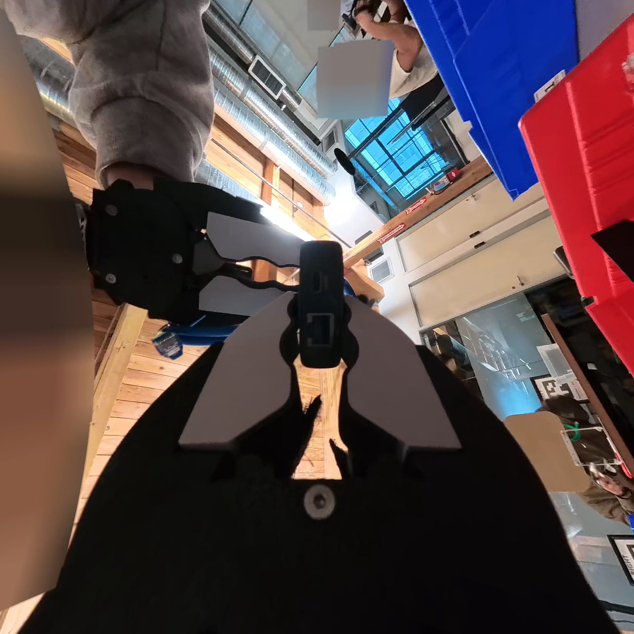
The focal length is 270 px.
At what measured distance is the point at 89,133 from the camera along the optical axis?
0.221m

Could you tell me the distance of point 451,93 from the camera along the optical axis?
48.6 centimetres

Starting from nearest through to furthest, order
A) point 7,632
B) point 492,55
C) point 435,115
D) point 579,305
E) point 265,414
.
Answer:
point 265,414 → point 492,55 → point 7,632 → point 579,305 → point 435,115

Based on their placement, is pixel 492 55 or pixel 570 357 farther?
pixel 570 357

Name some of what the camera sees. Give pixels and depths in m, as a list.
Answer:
- grey sleeve [137,79]: 0.205 m

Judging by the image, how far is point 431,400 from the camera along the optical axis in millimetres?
74

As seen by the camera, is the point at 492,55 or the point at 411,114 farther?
the point at 411,114

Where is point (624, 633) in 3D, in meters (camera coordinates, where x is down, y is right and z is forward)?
(2.547, 2.478, 2.141)

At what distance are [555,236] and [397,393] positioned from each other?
4799 mm

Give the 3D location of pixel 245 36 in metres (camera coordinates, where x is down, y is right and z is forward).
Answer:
(-5.097, -1.297, 4.827)

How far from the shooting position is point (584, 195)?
212 millimetres

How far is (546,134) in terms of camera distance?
7.07 inches

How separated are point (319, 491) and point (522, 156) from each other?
52.5 centimetres

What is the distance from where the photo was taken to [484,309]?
152.60 inches

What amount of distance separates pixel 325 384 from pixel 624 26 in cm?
374.0

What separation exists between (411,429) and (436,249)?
533.1cm

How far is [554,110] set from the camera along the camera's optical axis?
0.168 m

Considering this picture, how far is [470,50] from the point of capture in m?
0.274
